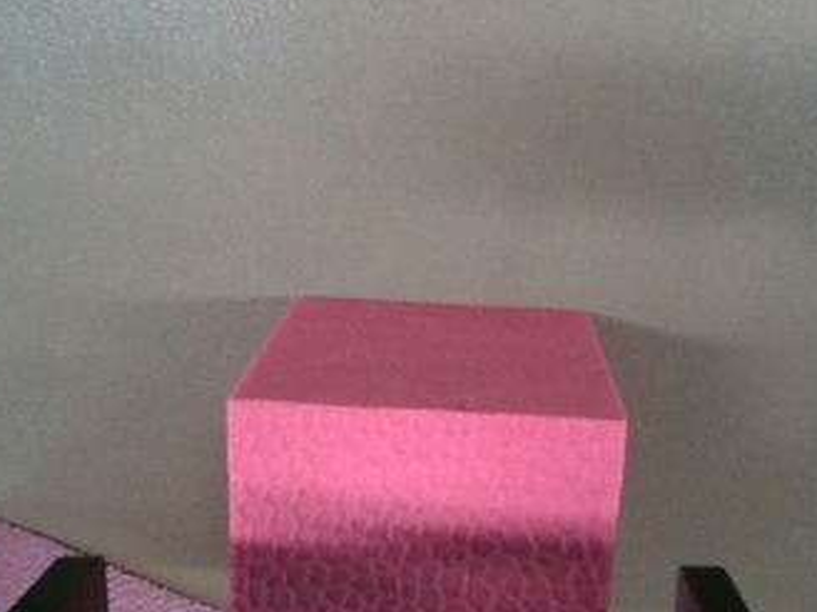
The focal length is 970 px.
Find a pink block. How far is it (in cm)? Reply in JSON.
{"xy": [427, 451], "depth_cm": 14.8}
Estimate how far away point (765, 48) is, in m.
0.189
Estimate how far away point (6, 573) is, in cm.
20.3
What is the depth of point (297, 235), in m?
0.201
